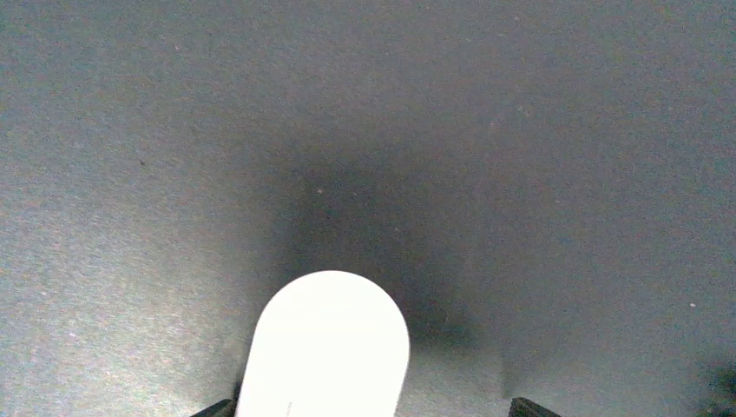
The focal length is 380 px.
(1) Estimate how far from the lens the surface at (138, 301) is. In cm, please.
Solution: Approximately 10.5 cm
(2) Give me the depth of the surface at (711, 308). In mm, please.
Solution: Approximately 118 mm
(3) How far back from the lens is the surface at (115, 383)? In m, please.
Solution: Approximately 0.106 m
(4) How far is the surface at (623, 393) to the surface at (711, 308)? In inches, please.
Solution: Approximately 1.5 in
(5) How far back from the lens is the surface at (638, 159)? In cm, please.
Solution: Approximately 11.2 cm
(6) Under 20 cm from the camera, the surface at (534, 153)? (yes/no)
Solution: Yes
